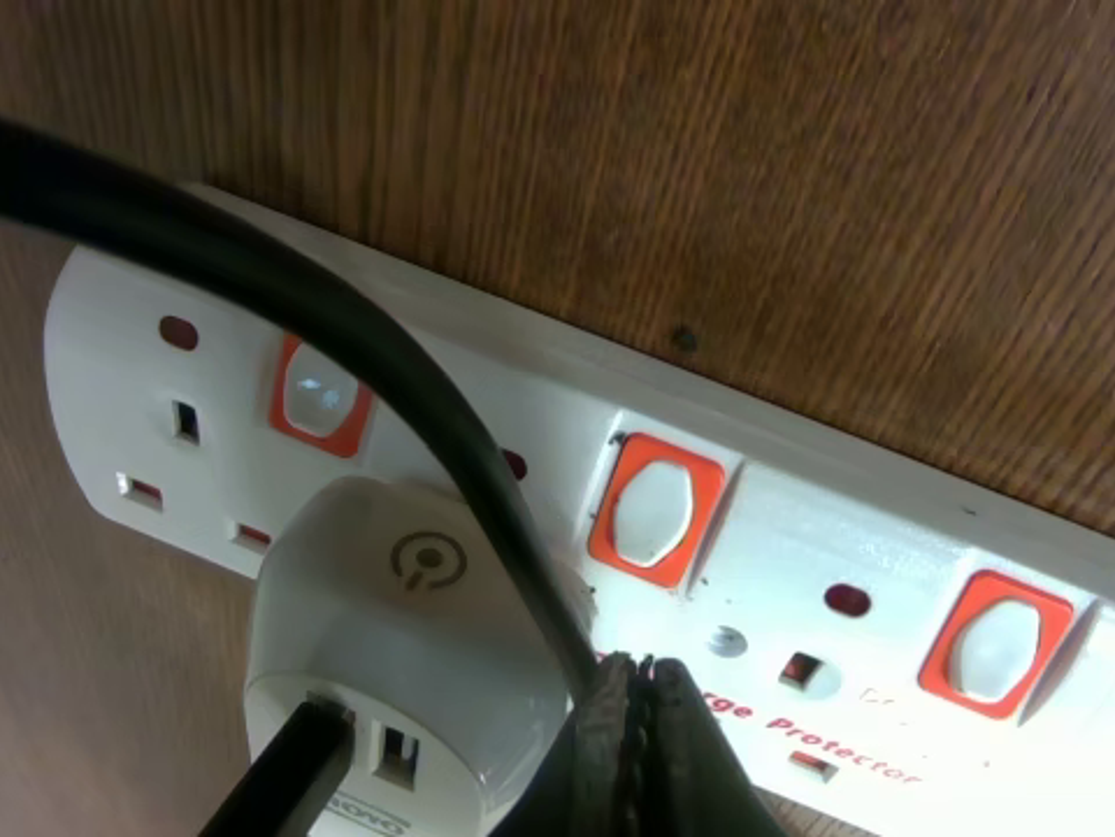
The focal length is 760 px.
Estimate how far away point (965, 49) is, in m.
0.09
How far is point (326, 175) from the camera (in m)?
0.12
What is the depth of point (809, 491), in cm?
10.8
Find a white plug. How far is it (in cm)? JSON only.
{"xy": [393, 628], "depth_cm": 9.0}
